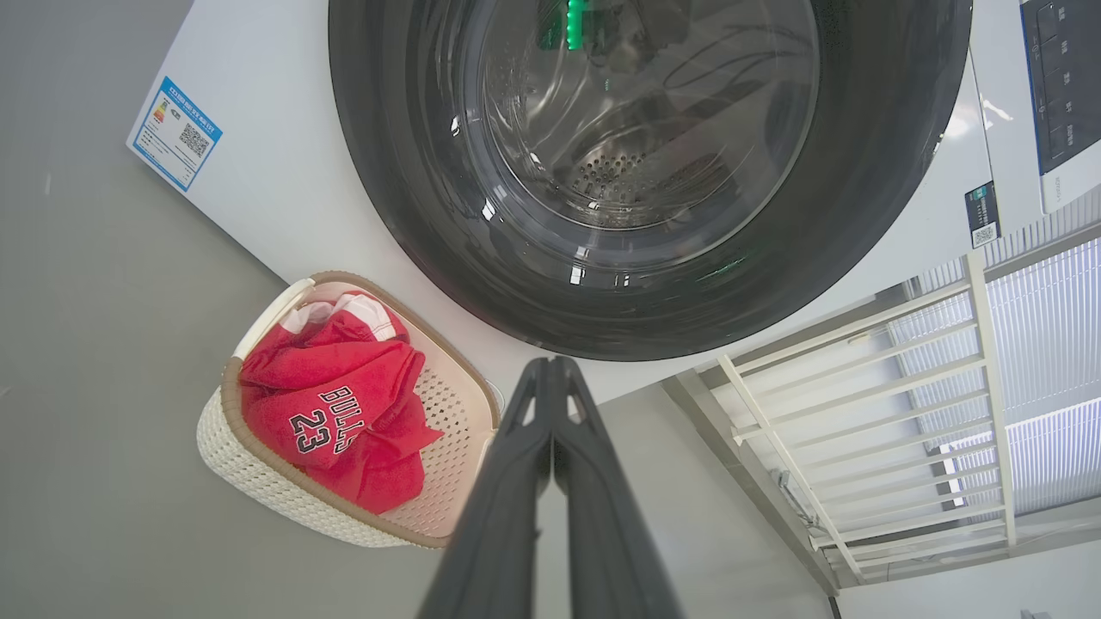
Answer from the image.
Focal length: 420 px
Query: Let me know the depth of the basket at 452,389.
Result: About 22.2 in.
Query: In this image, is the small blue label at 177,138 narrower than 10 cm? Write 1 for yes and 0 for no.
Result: 1
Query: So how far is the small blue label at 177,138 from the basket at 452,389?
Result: About 16.5 in.
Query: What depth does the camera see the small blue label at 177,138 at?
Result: About 17.1 in.
